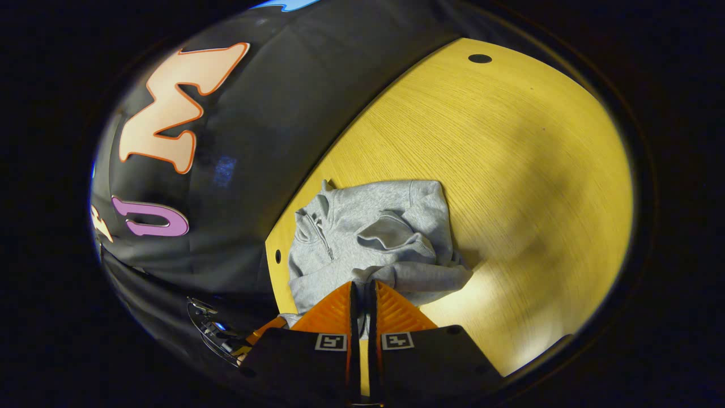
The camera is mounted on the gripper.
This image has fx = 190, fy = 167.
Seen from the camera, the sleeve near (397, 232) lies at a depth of 216 mm.
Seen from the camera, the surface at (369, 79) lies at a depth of 277 mm.
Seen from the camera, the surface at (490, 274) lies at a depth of 161 mm.
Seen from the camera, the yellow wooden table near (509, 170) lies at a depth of 165 mm.
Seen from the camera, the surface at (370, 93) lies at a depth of 315 mm.
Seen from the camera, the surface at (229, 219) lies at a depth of 439 mm.
